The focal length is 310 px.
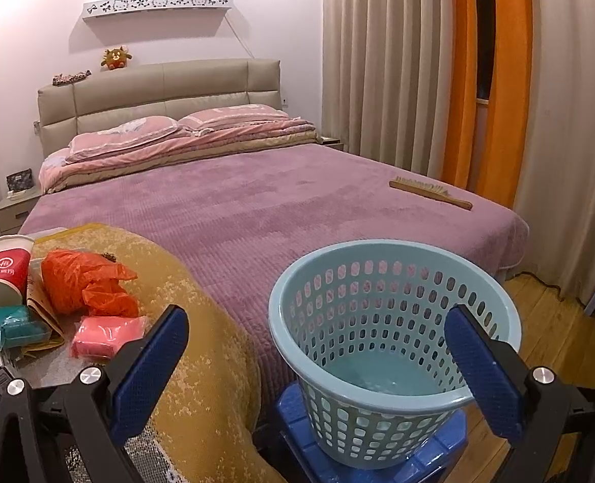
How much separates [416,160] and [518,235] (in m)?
1.023

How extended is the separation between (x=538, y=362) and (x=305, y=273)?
115.1cm

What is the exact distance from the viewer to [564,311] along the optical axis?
3.657 ft

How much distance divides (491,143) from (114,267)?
1774mm

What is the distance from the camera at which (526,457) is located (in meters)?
0.040

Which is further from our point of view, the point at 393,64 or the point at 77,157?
the point at 393,64

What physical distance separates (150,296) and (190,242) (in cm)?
52.4

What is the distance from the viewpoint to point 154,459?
0.142m

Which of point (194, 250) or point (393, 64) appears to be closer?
point (194, 250)

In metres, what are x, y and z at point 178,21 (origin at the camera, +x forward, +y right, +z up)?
(1.802, -0.931, 1.625)

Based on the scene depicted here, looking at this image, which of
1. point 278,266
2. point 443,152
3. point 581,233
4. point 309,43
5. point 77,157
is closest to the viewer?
point 278,266

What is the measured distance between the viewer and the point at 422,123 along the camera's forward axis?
175.6 centimetres

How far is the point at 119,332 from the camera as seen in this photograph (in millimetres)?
208

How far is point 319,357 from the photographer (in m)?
0.435

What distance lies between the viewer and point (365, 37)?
1.930 m

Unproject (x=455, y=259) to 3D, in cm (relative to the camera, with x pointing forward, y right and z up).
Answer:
(37.2, 20.5, -2.5)

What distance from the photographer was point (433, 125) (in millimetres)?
1680

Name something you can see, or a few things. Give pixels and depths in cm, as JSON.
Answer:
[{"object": "pale blue perforated plastic basket", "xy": [395, 301], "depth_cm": 44.0}, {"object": "purple-covered bed", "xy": [260, 199], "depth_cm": 105.0}]
